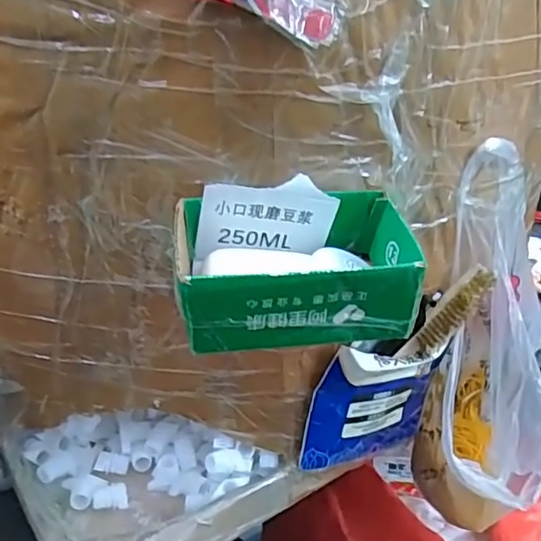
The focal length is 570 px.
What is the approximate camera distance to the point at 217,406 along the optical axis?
1.667ft

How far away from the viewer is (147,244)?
0.436 metres

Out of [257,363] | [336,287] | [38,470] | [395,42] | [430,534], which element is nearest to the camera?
[336,287]

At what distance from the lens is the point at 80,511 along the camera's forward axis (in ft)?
1.691

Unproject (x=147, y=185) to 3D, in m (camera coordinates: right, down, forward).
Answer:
(-0.089, -0.062, 0.413)

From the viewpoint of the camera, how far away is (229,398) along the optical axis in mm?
502

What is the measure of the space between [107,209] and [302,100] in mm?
164

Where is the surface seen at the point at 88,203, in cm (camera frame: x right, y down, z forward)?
(-13.4, -4.9, 42.2)

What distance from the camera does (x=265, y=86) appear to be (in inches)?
14.57

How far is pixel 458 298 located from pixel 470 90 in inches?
6.96

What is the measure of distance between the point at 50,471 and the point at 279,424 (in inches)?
8.91

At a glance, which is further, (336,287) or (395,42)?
(395,42)

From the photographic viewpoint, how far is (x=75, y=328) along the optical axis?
487mm

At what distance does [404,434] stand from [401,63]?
1.202ft

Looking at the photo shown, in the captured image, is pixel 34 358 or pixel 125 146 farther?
pixel 34 358

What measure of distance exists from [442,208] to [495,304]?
124 millimetres

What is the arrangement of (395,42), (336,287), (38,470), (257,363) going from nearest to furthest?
(336,287) → (395,42) → (257,363) → (38,470)

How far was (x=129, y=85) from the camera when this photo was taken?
0.377 m

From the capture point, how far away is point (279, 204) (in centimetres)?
38.9

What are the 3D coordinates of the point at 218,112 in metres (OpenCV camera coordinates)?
(-0.035, -0.105, 0.381)

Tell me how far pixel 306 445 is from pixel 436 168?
0.877 ft

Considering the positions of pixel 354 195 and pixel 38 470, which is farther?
pixel 38 470

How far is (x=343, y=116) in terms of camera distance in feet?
1.290
